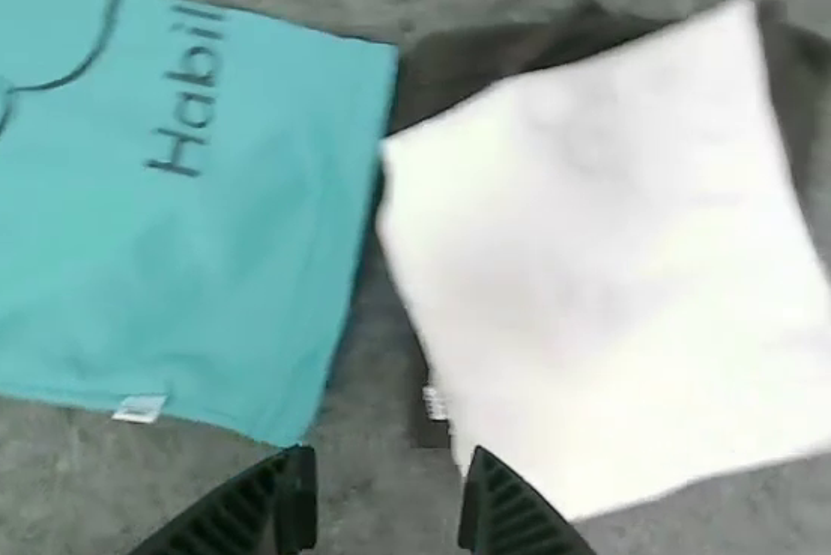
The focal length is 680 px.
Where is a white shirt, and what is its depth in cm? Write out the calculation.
Location: (606, 283)
Edges: (552, 69), (670, 490)
Apparent size = sqrt((670 - 552)^2 + (490 - 69)^2) = 437 px
Real size ≈ 16.0 cm
Depth = focal length * real size / apparent size = 680 * 16.0 / 437 = 24.9 cm
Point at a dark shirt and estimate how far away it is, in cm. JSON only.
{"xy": [471, 72], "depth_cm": 26.5}
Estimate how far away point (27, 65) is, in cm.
24.5
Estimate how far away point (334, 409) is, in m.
0.274
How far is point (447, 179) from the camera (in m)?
0.242
